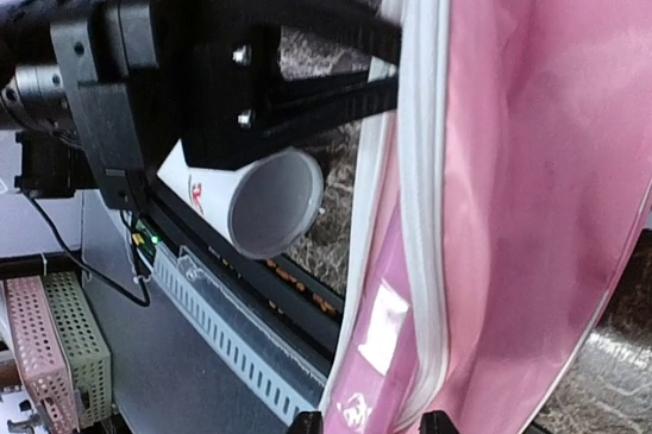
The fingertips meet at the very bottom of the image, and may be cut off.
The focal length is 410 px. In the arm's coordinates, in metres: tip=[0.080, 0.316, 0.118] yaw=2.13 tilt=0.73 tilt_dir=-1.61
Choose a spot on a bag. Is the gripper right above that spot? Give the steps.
Bag: at (519, 156)
Where the gripper would land: (500, 327)
Error right in the picture ≈ 0.005 m
Error up in the picture ≈ 0.075 m
Picture right, in the arm's axes = (cos(yaw), sin(yaw)) = (cos(2.13), sin(2.13)) = (-0.531, 0.848)
Picture up, in the arm's axes = (-sin(yaw), cos(yaw)) = (-0.848, -0.531)
Move = error right × picture right + error up × picture up = 0.005 × (-0.531, 0.848) + 0.075 × (-0.848, -0.531) = (-0.066, -0.036) m
Target = tip + move = (0.080, 0.316) + (-0.066, -0.036) = (0.014, 0.280) m
Length of the move = √((-0.066)² + (-0.036)²) = 0.075 m
Lined up (within 0.02 m)? 0.075 ≥ 0.02, so no
